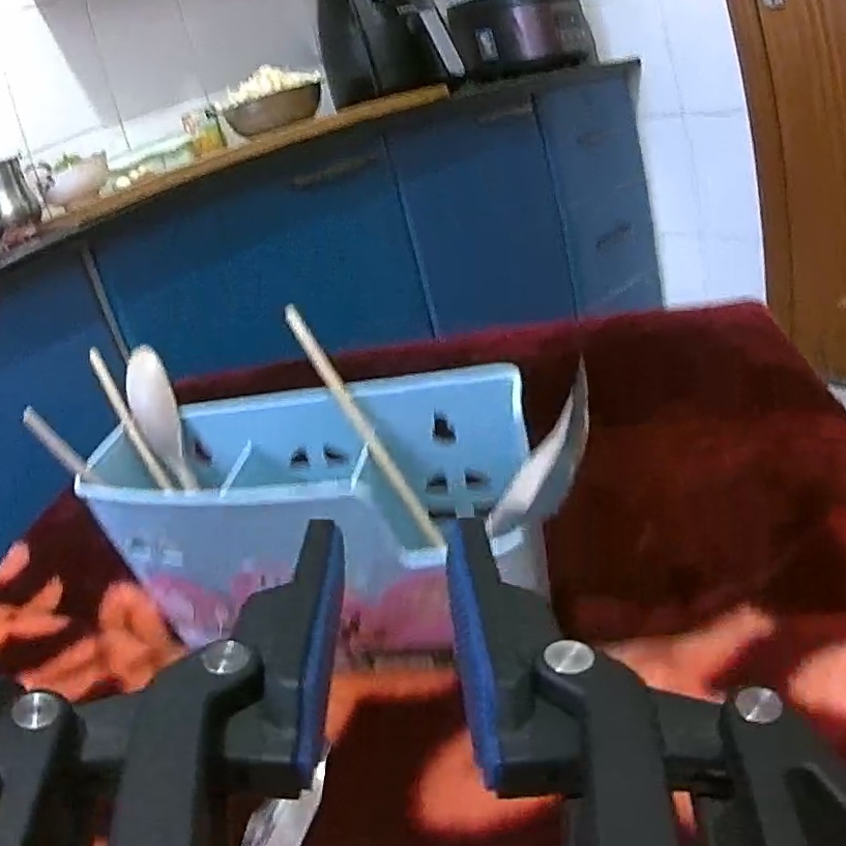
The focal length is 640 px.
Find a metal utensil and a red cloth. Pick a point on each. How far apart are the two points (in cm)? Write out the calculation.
Metal utensil: at (149, 389), depth ~ 28.6 cm
Red cloth: at (730, 538), depth ~ 26.1 cm
Gap across the image ~ 28.2 cm
Depth gap = 28.6 - 26.1 = 2.5 cm
Total distance = sqrt(gap across the image**2 + depth gap**2) = sqrt(28.2**2 + 2.5**2) = 28.3 cm
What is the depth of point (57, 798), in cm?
5.5
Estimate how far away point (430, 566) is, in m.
0.22
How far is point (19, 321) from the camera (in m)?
0.63
